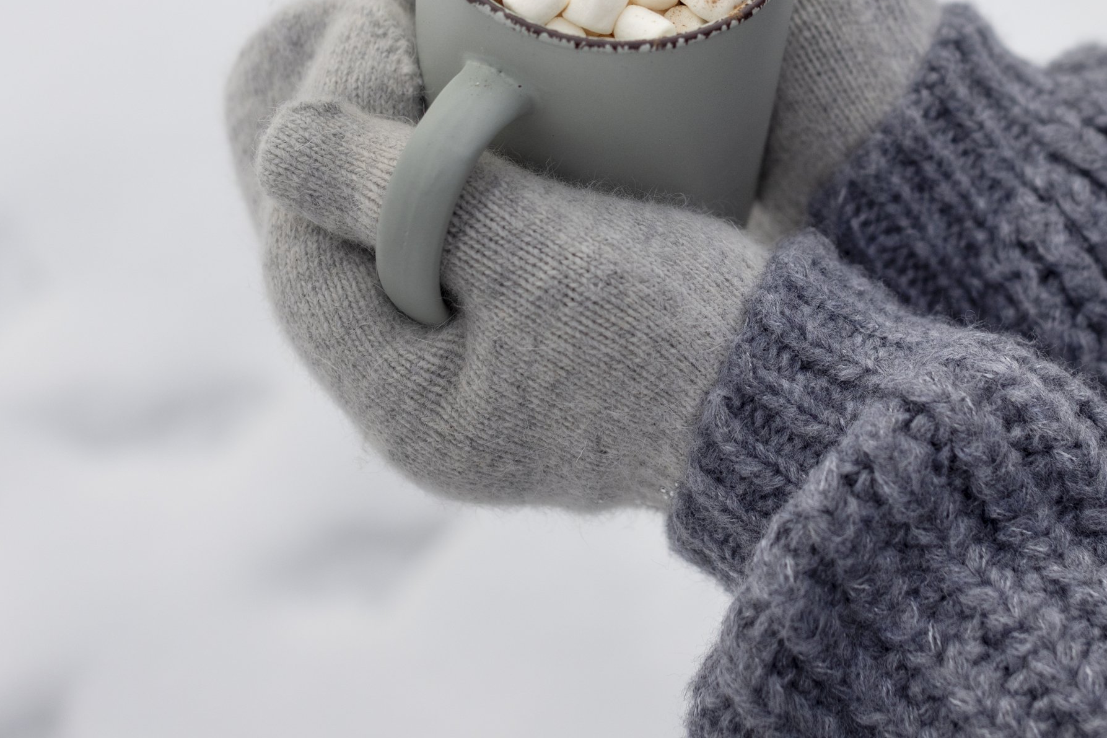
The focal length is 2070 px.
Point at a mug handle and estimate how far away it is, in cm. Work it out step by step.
Pixel: (440, 183)
Edges: (393, 302), (486, 65)
Size in pixels = sqrt((486 - 393)^2 + (302 - 65)^2) = 255 px
Actual size ≈ 5.6 cm
Depth = focal length * actual size / size in pixels = 2070 * 5.6 / 255 = 45.5 cm
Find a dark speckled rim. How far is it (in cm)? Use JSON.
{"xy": [581, 41], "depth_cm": 44.8}
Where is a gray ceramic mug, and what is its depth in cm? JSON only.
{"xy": [578, 85], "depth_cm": 46.0}
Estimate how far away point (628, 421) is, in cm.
49.1
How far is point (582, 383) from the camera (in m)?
0.487
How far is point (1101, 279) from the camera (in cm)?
52.5
